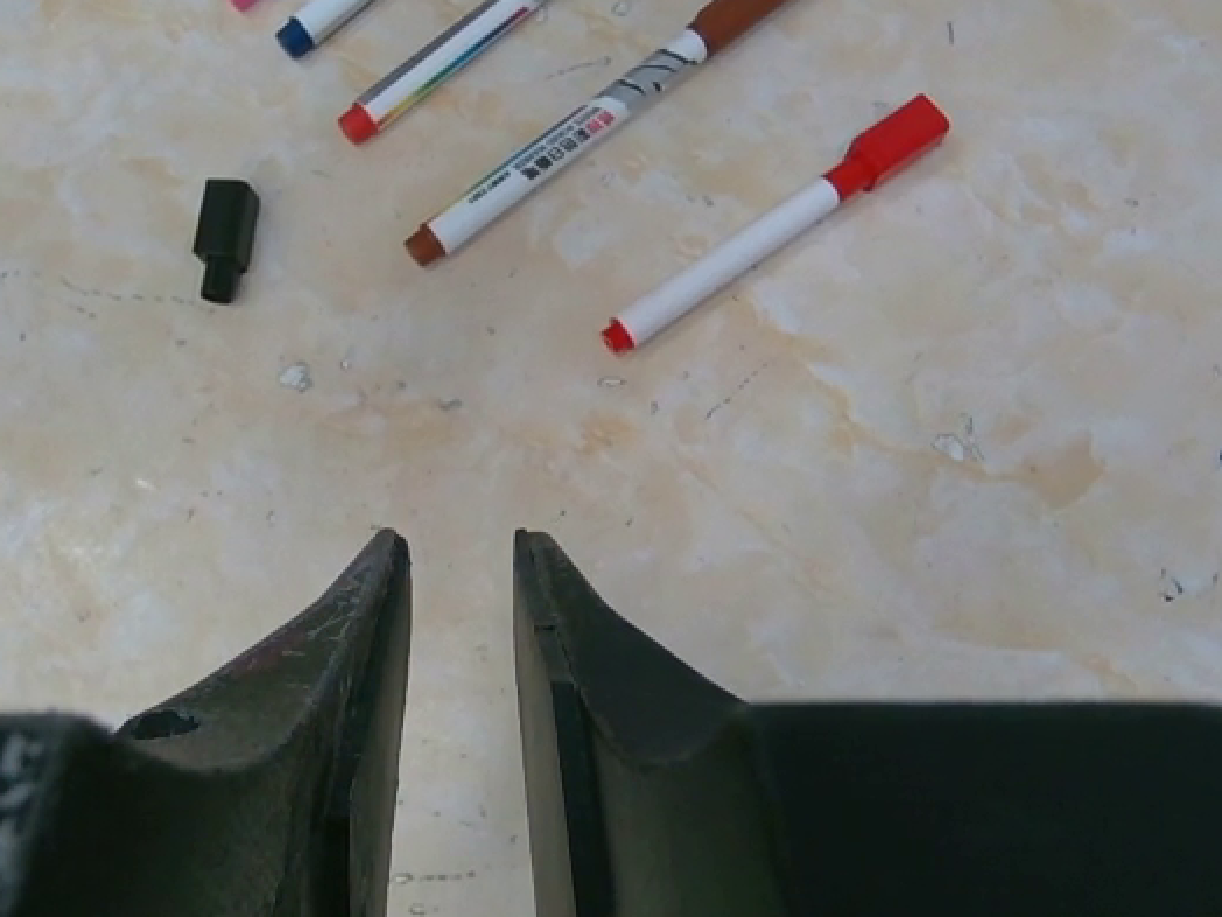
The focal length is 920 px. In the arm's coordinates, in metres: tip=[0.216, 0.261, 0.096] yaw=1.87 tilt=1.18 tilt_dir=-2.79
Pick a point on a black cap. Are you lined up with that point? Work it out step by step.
Black cap: pixel (232, 204)
Where the gripper would land, going straight down: (504, 615)
Error right in the image ~ -0.074 m
Error up in the image ~ 0.110 m
Image right, in the arm's axes = (cos(yaw), sin(yaw)) = (cos(1.87), sin(1.87)) = (-0.295, 0.956)
Image up, in the arm's axes = (-sin(yaw), cos(yaw)) = (-0.956, -0.295)
Move = error right * image right + error up * image up = -0.074 * (-0.295, 0.956) + 0.110 * (-0.956, -0.295) = (-0.083, -0.103) m
Goal = tip + move = (0.216, 0.261) + (-0.083, -0.103) = (0.133, 0.158) m
Distance to move = sqrt((-0.083)**2 + (-0.103)**2) = 0.132 m
Lined up (within 0.02 m)? 0.132 >= 0.02, so no
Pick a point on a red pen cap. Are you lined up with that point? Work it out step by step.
Red pen cap: pixel (915, 129)
Where the gripper would land, going straight down: (504, 615)
Error right in the image ~ 0.108 m
Error up in the image ~ 0.120 m
Image right, in the arm's axes = (cos(yaw), sin(yaw)) = (cos(1.87), sin(1.87)) = (-0.295, 0.956)
Image up, in the arm's axes = (-sin(yaw), cos(yaw)) = (-0.956, -0.295)
Move = error right * image right + error up * image up = 0.108 * (-0.295, 0.956) + 0.120 * (-0.956, -0.295) = (-0.147, 0.068) m
Goal = tip + move = (0.216, 0.261) + (-0.147, 0.068) = (0.069, 0.329) m
Distance to move = sqrt((-0.147)**2 + 0.068**2) = 0.162 m
Lined up (within 0.02 m)? 0.162 >= 0.02, so no
